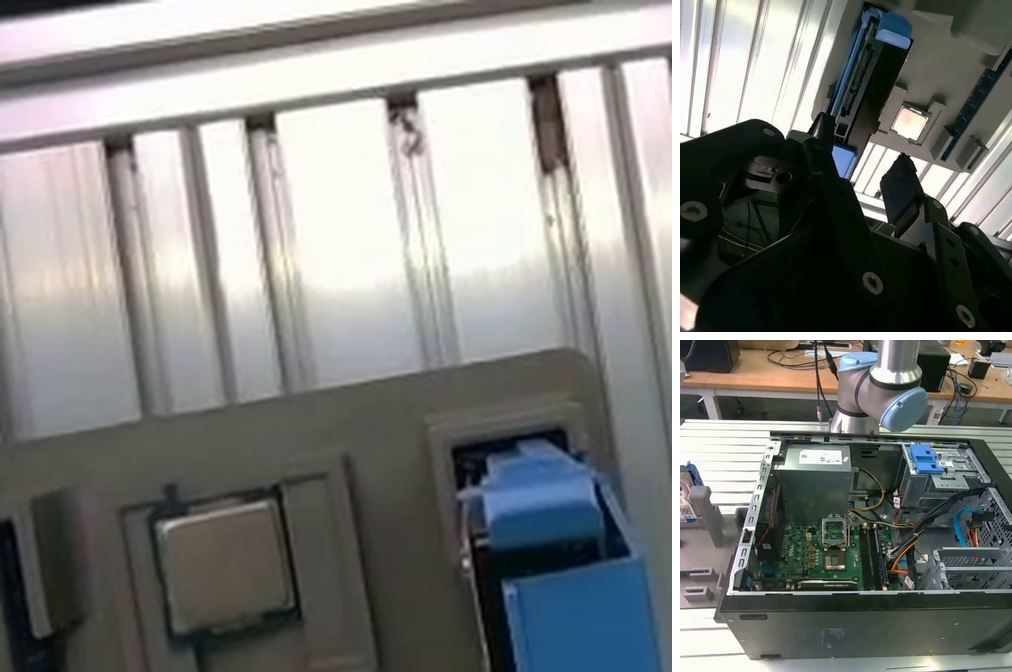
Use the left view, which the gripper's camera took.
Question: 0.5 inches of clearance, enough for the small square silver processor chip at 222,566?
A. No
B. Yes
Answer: A.

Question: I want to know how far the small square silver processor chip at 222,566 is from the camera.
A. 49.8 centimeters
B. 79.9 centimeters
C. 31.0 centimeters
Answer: C.

